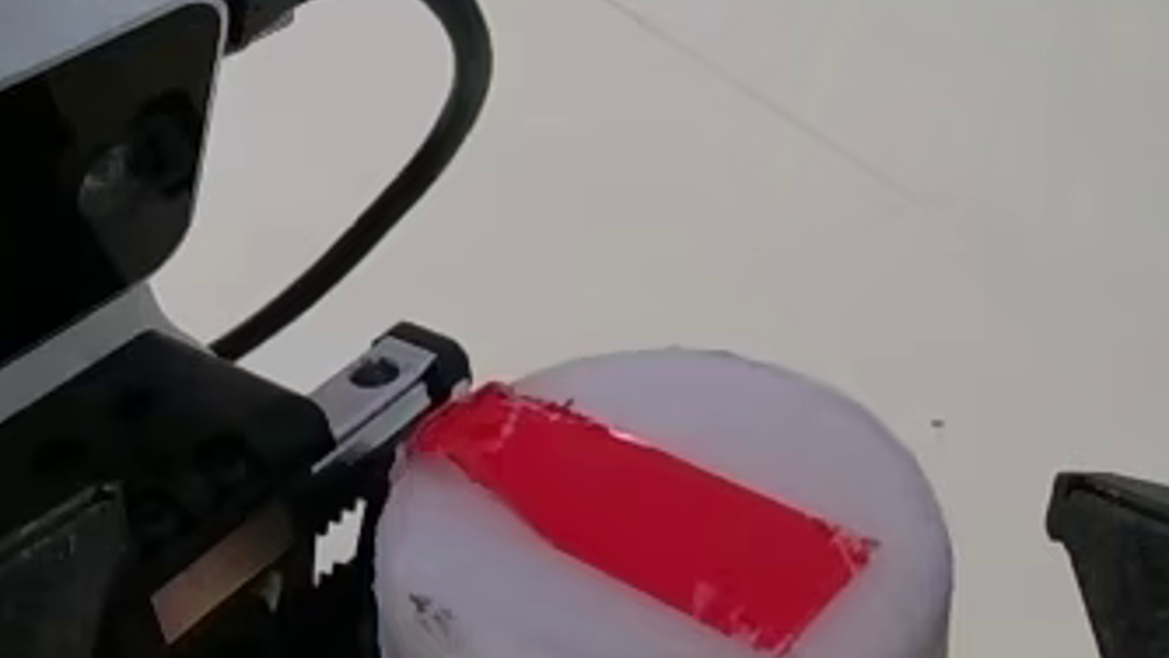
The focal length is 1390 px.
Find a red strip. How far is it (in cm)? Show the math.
Pixel: (754, 568)
Edge pixels: (424, 424), (829, 600)
Apparent size = sqrt((829 - 424)**2 + (600 - 424)**2) = 442 px
Actual size ~ 3.1 cm
Depth = focal length * actual size / apparent size = 1390 * 3.1 / 442 = 9.7 cm
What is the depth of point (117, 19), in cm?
11.4
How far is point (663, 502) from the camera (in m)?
0.093
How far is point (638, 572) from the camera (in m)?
0.090
